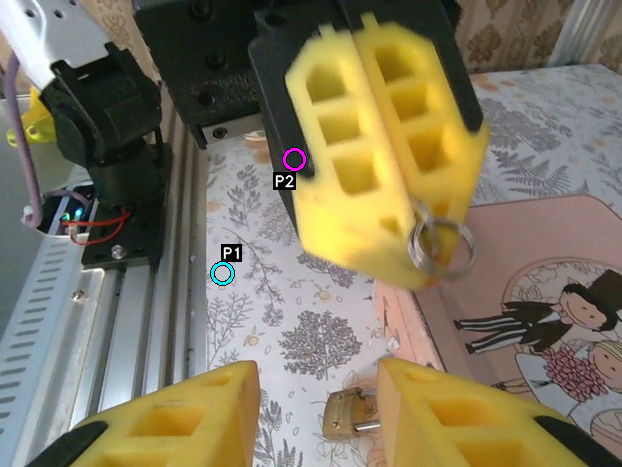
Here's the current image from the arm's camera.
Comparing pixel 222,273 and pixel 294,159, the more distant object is pixel 222,273.
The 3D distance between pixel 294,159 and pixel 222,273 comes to 27.8 centimeters.
